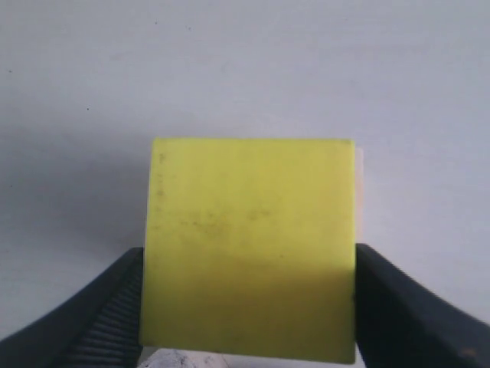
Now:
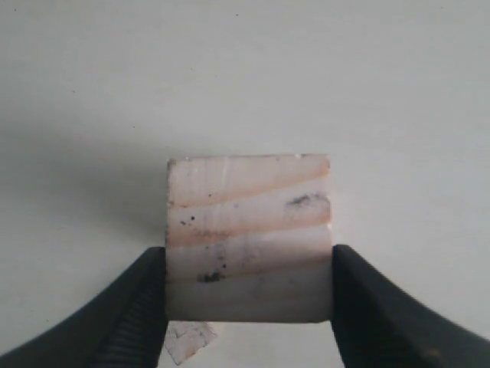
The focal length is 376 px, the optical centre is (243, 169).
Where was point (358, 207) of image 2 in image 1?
[405, 187]
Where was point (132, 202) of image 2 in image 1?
[93, 208]
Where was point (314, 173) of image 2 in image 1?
moved
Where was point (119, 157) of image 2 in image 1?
[70, 149]
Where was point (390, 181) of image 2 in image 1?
[448, 145]
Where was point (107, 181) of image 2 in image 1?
[58, 182]
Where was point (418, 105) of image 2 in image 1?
[479, 32]
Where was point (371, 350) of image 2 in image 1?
on the gripper
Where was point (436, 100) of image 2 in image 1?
out of view
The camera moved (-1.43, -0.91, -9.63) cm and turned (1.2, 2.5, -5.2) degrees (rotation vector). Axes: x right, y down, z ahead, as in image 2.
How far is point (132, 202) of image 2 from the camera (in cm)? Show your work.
Same point in image 1: (93, 208)
Lens distortion: small
With the camera's turn undone = (93, 208) rotated by (-1.2, -2.5, 5.2) degrees = (70, 202)
Shift in x = 70 − 132 = -62 px
Pixels from centre = 70 − 243 = -173 px
Depth = (focal length × move right − pixels from centre × move ahead) ÷ shift = (376 × (-1.43) − (-173) × (-9.63)) ÷ (-62) = (-537.68 − 1665.99) ÷ (-62) = -2203.67 ÷ (-62) = 35.5 cm
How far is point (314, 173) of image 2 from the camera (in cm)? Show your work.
Same point in image 1: it moved, so can't triangulate
Estimated depth ≈ 10.9 cm
